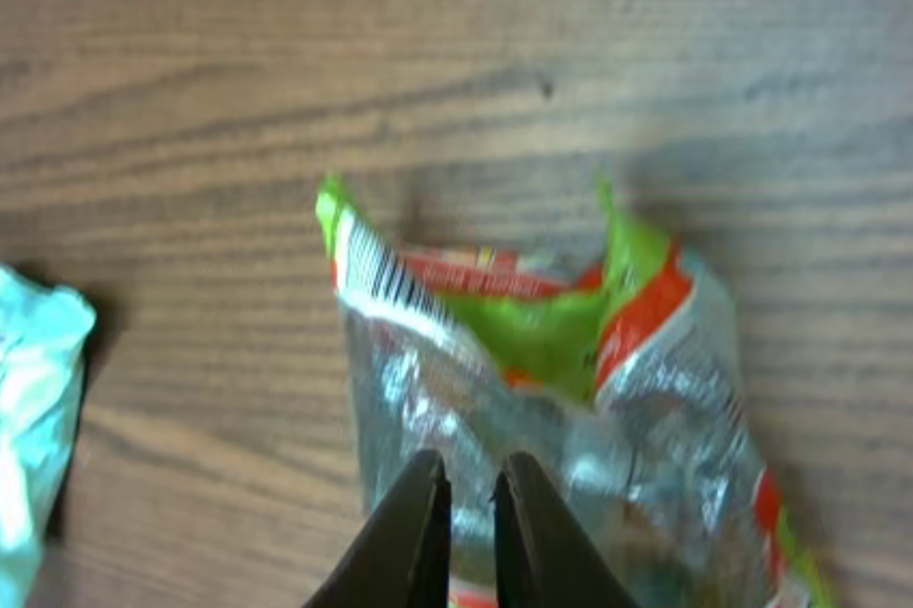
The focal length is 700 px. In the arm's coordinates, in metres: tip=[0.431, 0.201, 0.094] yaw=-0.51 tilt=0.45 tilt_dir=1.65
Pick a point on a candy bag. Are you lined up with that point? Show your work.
Candy bag: pixel (533, 355)
Going straight down, the gripper lands at: (550, 361)
Error right in the image ≈ -0.005 m
Error up in the image ≈ 0.001 m
Image right, in the arm's axes = (cos(yaw), sin(yaw)) = (cos(-0.51), sin(-0.51)) = (0.873, -0.488)
Image up, in the arm's axes = (-sin(yaw), cos(yaw)) = (0.488, 0.873)
Move = error right × image right + error up × image up = -0.005 × (0.873, -0.488) + 0.001 × (0.488, 0.873) = (-0.004, 0.003) m
New position = tip + move = (0.431, 0.201) + (-0.004, 0.003) = (0.427, 0.204) m
Distance to move = √((-0.004)² + 0.003²) = 0.005 m
Lined up (within 0.02 m)? 0.005 < 0.02, so yes
